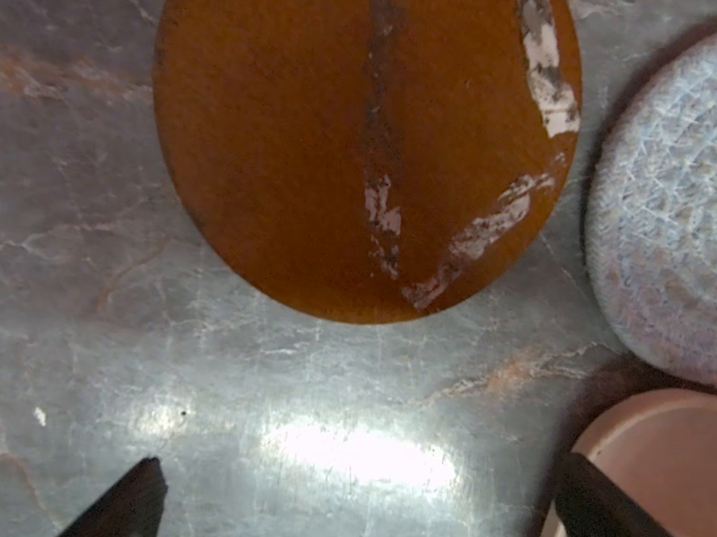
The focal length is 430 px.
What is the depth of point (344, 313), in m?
0.119
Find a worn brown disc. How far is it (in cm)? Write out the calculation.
Pixel: (366, 90)
Endpoints: (154, 92), (582, 92)
Apparent size = 582 - 154 = 428 px
True size ≈ 11.0 cm
Distance = focal length · true size / apparent size = 430 · 11.0 / 428 = 11.1 cm
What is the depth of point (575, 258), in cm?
13.3
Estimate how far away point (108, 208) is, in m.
0.118
